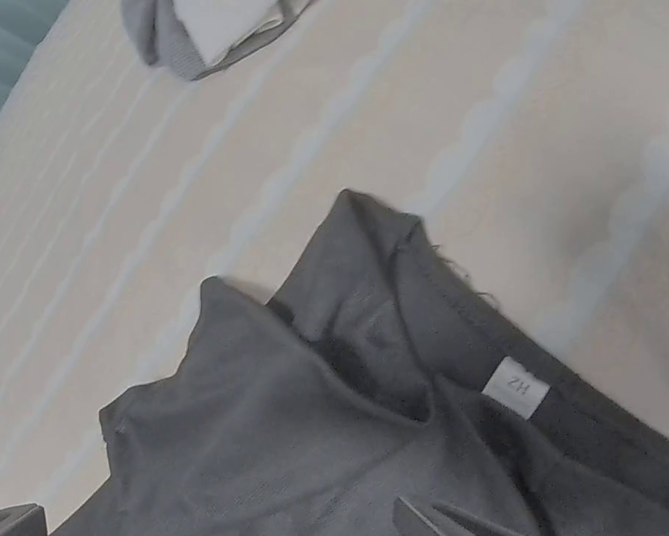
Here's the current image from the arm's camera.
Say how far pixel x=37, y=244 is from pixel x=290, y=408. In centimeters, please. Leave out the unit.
37.7

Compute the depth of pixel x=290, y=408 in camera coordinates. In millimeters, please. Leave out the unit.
172

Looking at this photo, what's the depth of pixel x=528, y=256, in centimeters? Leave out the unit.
15.7

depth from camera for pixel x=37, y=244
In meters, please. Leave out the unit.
0.353

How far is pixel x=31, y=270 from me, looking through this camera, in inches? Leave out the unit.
13.5

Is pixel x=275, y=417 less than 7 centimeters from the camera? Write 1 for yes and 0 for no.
0

